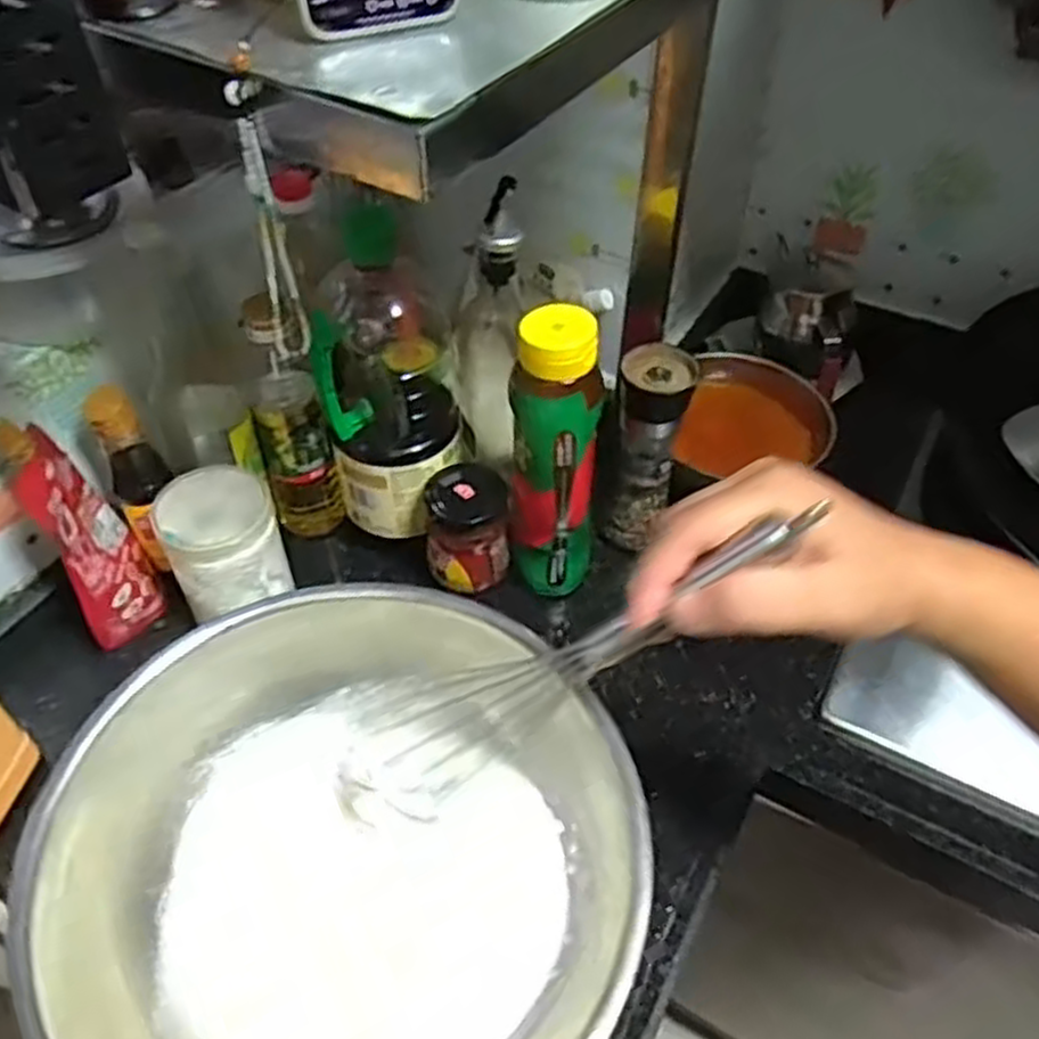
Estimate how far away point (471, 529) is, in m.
0.68
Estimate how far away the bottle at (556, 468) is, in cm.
66.0
